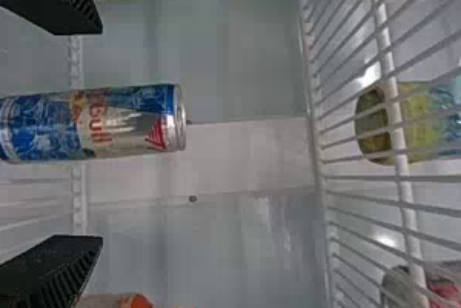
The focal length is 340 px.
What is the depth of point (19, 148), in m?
0.23
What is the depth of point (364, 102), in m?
0.27
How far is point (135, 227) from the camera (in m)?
0.39
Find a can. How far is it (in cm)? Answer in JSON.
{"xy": [106, 122], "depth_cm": 23.0}
